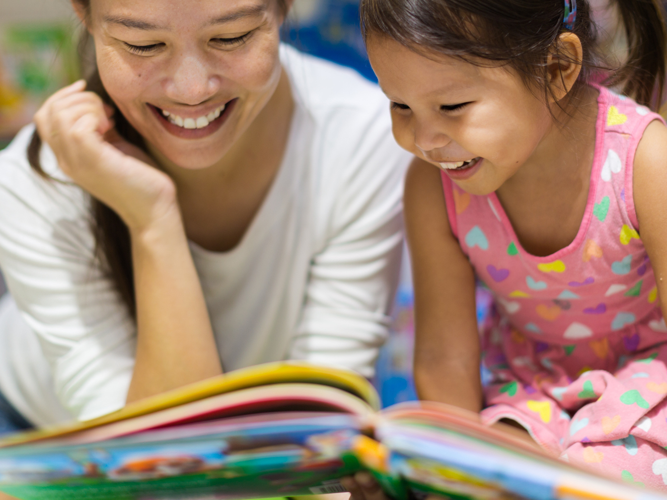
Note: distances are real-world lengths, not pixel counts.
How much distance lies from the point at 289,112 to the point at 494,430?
585mm

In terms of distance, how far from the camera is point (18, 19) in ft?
5.05

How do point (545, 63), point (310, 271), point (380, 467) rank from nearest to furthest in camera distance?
point (380, 467) < point (545, 63) < point (310, 271)

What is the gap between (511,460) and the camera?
1.34 ft

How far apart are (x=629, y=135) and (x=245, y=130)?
0.43 m

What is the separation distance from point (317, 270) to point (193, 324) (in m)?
0.19

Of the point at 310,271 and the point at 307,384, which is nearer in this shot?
the point at 307,384

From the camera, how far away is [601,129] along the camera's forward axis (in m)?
0.71

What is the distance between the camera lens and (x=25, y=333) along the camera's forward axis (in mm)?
1032

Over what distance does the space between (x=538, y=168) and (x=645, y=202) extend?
0.38ft

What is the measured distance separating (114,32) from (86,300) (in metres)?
0.34

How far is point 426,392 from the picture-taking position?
80 centimetres

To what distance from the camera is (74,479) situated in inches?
19.8

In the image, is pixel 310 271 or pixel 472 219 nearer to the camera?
pixel 472 219

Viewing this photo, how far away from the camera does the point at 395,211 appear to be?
36.2 inches

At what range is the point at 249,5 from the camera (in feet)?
2.33

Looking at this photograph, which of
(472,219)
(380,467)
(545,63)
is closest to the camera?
(380,467)

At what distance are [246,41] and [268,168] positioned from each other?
0.73 feet

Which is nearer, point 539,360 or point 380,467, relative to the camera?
point 380,467

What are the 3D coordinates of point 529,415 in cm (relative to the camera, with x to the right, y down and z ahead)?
(21, 18, 76)

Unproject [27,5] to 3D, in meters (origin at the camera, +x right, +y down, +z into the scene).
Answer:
(-0.64, -0.51, 1.54)

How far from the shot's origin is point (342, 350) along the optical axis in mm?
904

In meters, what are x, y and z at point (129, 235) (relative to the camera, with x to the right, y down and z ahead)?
(-0.26, -0.02, 0.93)
